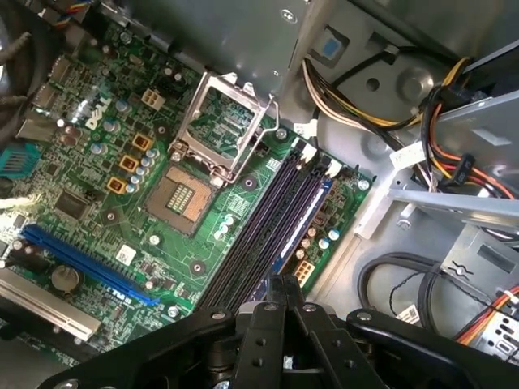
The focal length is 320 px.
The side of the image the square chip socket must move toward to reach the ram is the right.
Toward the green board at (122, 145), the ram must move in the image in this vertical direction: up.
The ram, compared to the green board at (122, 145), appears on the right side in the image.
